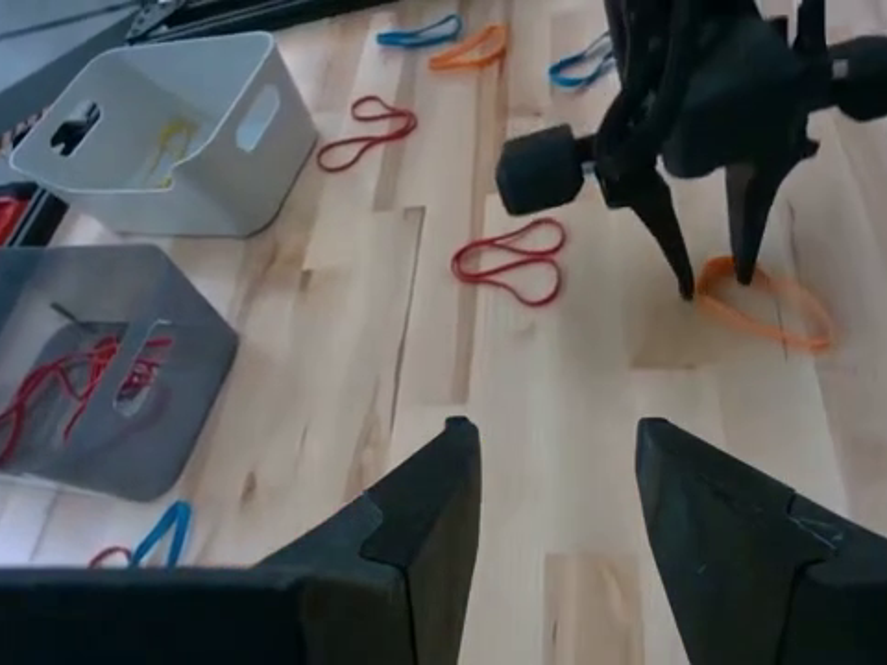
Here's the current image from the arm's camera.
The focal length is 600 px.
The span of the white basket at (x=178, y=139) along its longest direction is 223 mm.
